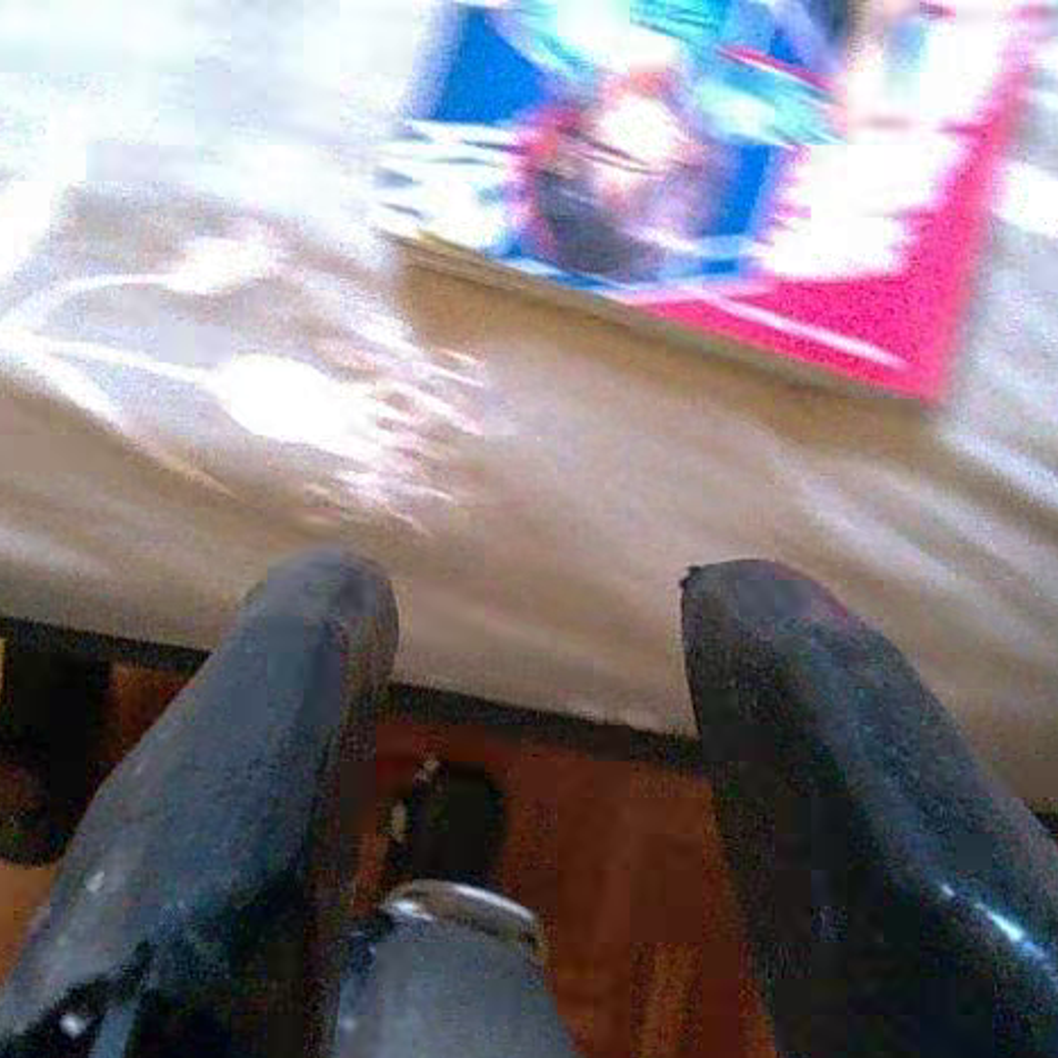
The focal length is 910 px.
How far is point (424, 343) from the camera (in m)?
0.209
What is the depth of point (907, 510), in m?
0.210
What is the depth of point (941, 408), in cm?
20.6
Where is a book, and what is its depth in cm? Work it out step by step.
Pixel: (753, 180)
Opposite edges: (426, 56), (988, 208)
Size in the image = √((988 - 426)² + (208 - 56)²) = 582 px
Actual size ≈ 13.1 cm
Depth = focal length · actual size / size in the image = 910 · 13.1 / 582 = 20.5 cm
